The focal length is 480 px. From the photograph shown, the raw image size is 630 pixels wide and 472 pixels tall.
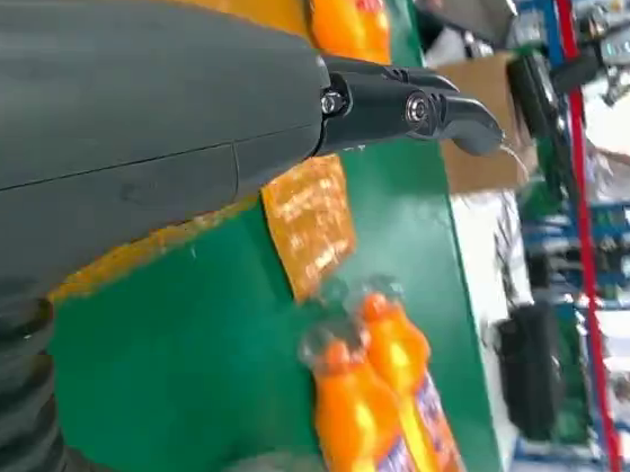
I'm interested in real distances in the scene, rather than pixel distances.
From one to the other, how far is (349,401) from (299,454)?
7.1 centimetres

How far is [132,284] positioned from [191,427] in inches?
4.14

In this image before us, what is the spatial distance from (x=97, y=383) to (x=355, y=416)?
199 mm

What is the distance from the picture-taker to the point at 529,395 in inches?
38.16

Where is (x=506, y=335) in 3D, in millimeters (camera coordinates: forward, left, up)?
(972, -405, -210)

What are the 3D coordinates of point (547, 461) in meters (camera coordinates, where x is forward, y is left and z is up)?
(3.120, -1.610, -1.573)

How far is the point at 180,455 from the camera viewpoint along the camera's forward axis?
32.3cm

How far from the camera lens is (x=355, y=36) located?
0.49 metres

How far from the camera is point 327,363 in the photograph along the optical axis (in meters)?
0.40

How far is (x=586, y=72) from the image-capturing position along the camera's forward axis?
4.638ft

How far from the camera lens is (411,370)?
1.512ft

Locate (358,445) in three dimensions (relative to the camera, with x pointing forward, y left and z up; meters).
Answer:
(0.391, -0.037, -0.173)

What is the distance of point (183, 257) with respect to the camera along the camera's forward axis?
340 millimetres

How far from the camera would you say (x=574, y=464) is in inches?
119.83

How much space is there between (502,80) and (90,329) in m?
0.67

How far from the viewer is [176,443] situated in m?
0.32
